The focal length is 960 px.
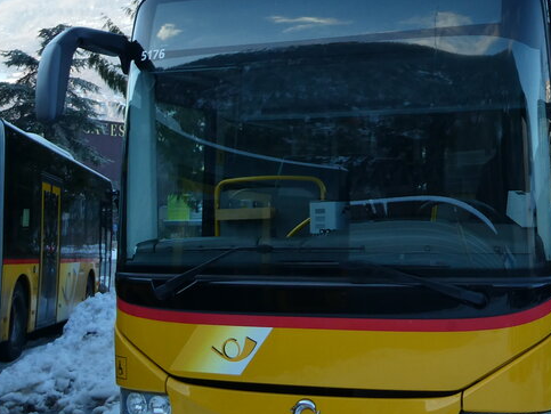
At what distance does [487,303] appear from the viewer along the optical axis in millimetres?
4550

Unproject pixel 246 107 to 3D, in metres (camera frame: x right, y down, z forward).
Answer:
(-0.15, -0.55, 5.31)

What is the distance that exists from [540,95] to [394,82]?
29.5 inches

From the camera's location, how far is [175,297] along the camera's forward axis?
5140mm

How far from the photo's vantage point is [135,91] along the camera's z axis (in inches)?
216

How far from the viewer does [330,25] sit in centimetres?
522

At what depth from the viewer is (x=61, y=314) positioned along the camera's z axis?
15562 millimetres

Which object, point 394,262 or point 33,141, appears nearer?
point 394,262

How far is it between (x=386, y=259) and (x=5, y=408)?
5390 mm

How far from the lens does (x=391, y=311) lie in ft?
15.3

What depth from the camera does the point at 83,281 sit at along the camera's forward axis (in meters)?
17.6

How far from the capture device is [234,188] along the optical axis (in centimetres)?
525

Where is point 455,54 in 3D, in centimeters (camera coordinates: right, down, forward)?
(93, -79, 489)

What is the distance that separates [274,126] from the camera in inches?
206

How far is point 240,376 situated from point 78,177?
1241 centimetres

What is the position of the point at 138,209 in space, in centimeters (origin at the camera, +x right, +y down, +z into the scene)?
(-76, 1, 544)

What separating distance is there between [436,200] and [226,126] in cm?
127

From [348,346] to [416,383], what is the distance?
0.37 m

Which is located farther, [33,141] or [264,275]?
[33,141]

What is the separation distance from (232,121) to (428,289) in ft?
4.87
